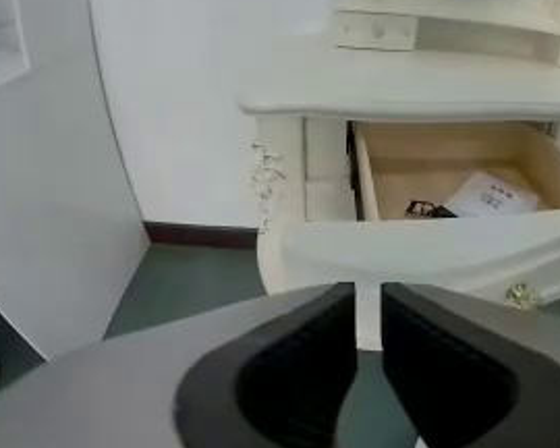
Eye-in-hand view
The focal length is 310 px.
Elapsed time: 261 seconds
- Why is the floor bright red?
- It's not red; it's dark green.
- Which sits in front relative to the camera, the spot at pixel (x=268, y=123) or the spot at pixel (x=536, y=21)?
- The spot at pixel (x=268, y=123)
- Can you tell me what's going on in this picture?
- A black two-fingered gripper is in front of a white piece of furniture with an open drawer holding a white paper item and a small dark object.
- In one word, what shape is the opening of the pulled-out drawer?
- Rectangular
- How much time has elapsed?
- The elapsed time is 261 seconds.
